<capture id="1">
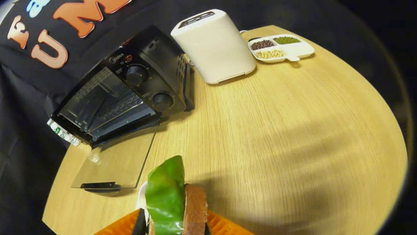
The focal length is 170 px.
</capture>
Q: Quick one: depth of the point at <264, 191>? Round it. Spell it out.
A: Seventeen centimetres.
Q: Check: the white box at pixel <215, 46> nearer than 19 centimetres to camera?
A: No.
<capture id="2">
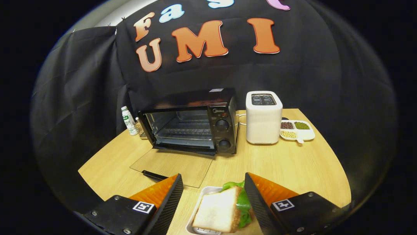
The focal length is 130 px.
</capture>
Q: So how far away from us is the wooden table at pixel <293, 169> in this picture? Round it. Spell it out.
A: Twenty-five centimetres.
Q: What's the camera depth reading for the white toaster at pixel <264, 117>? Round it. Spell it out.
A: Thirty-five centimetres.
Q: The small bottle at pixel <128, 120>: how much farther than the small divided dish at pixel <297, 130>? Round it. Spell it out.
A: Twenty-one centimetres.
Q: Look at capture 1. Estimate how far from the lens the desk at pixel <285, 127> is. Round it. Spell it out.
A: Twenty-two centimetres.
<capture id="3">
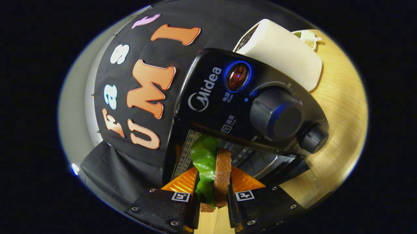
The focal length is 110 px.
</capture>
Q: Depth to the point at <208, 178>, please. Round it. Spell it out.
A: Ten centimetres.
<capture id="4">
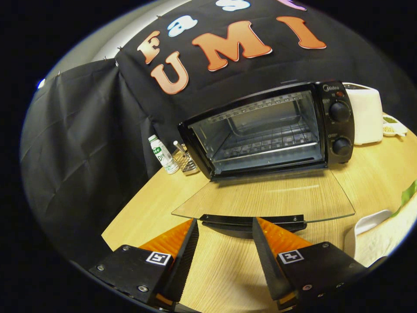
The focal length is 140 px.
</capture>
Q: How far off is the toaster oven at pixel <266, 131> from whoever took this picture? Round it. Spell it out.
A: Forty centimetres.
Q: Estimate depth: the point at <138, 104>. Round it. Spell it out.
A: Ninety centimetres.
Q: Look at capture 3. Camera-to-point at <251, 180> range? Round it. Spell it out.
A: Nine centimetres.
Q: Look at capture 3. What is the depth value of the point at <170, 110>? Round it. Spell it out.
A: Fifty-six centimetres.
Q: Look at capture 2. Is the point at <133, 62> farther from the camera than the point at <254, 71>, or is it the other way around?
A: The point at <133, 62>.
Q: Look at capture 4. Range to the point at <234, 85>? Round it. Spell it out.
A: Sixty centimetres.
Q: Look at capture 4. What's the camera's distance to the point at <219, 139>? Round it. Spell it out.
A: Thirty-eight centimetres.
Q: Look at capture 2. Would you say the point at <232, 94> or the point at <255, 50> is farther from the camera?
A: The point at <255, 50>.
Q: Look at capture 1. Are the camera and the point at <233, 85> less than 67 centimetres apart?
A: Yes.
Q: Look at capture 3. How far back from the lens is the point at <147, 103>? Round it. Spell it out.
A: Fifty-three centimetres.
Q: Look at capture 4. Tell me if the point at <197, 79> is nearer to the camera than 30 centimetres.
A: No.
